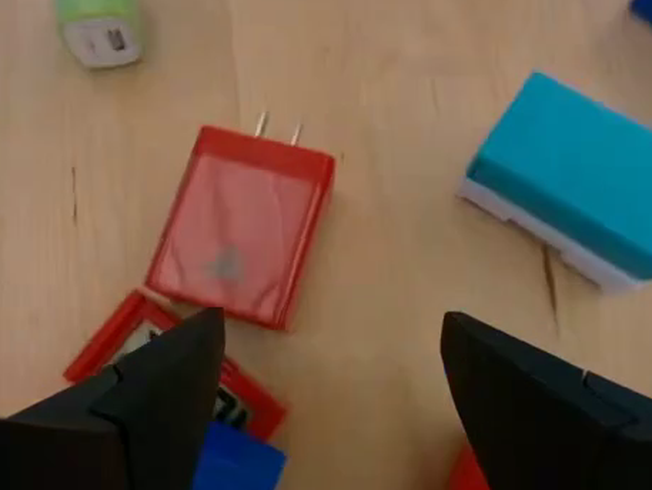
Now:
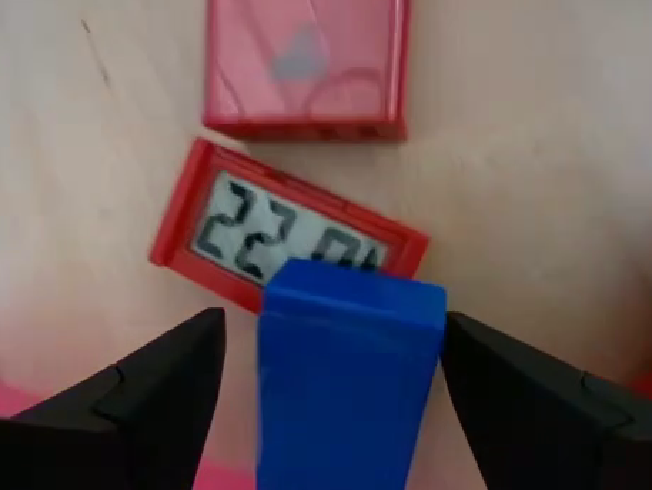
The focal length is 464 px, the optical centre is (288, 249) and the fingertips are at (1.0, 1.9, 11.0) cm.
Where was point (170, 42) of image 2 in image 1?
[138, 209]
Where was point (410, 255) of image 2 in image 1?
[268, 421]
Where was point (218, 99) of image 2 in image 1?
[162, 269]
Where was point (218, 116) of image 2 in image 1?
[158, 283]
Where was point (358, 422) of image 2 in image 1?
out of view
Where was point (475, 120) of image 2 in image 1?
[338, 332]
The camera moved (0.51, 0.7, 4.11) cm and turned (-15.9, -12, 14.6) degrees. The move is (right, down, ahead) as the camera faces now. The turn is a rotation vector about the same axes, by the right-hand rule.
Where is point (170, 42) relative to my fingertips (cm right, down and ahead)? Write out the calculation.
In image 1: (138, 209)
Lens distortion: small
Corrected for the turn = (138, 209) rotated by (15.9, 12, -14.6) degrees = (213, 107)
Disparity in y = 107 - 42 = 65 px
Pixels from centre = 107 - 249 = -142 px
Depth = (focal length * move down - pixels from centre * move ahead) / disparity = (464 * 0.7 - (-142) * 4.11) / 65 = (324.8 - (-583.62)) / 65 = 908.42 / 65 = 14.0 cm
Right of the camera = (x - centre x) * depth / focal length = (170 - 288) * 14.0 / 464 = -3.6 cm
Down from the camera = (y - centre y) * depth / focal length = (42 - 249) * 14.0 / 464 = -6.2 cm
From the fingertips = (right, down, depth) - fingertips = (-3.6, -6.2, 14.0) - (1.0, 1.9, 11.0) = (-4.6, -8.1, 3.0) cm
Is that point where the fingertips would close? no
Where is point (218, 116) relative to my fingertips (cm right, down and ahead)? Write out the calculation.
In image 1: (158, 283)
Lens distortion: small
Corrected for the turn = (158, 283) rotated by (15.9, 12, -14.6) degrees = (253, 174)
Disparity in y = 174 - 116 = 58 px
Pixels from centre = 174 - 249 = -75 px
Depth = (focal length * move down - pixels from centre * move ahead) / disparity = (464 * 0.7 - (-75) * 4.11) / 58 = (324.8 - (-308.25)) / 58 = 633.05 / 58 = 10.9 cm
Right of the camera = (x - centre x) * depth / focal length = (218 - 288) * 10.9 / 464 = -1.6 cm
Down from the camera = (y - centre y) * depth / focal length = (116 - 249) * 10.9 / 464 = -3.1 cm
From the fingertips = (right, down, depth) - fingertips = (-1.6, -3.1, 10.9) - (1.0, 1.9, 11.0) = (-2.6, -5.0, -0.1) cm
Is that point where the fingertips would close? no
